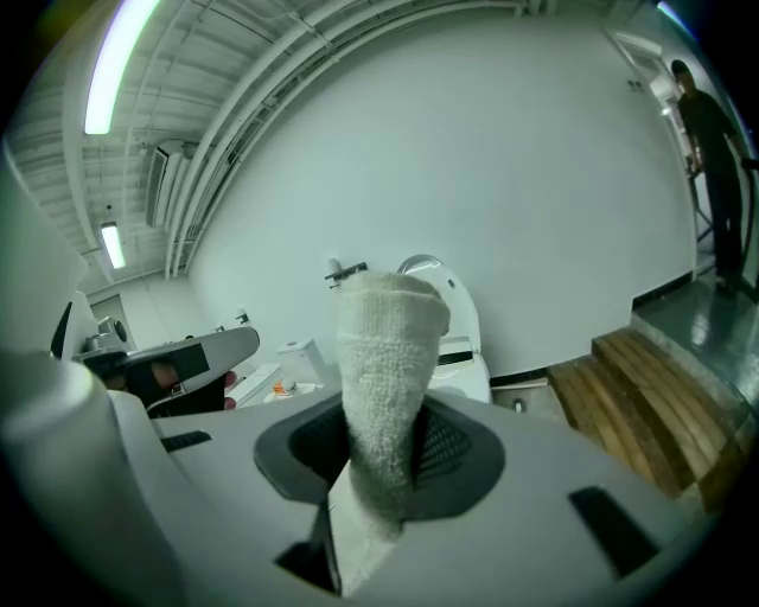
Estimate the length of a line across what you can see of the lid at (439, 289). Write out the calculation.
Actual size ≈ 53.6 cm
Edges: (415, 256), (480, 345)
Apparent size = √((480 − 415)² + (345 − 256)²) = 110 px
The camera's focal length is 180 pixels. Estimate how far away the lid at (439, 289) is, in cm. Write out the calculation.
Distance = focal length × actual size ÷ apparent size = 180 × 53.6 ÷ 110 = 87.7 cm
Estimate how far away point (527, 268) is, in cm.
79.6
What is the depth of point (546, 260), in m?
0.740
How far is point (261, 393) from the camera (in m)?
1.296
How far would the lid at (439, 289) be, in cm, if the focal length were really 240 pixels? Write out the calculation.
Distance = focal length × actual size ÷ apparent size = 240 × 53.6 ÷ 110 = 116.9 cm
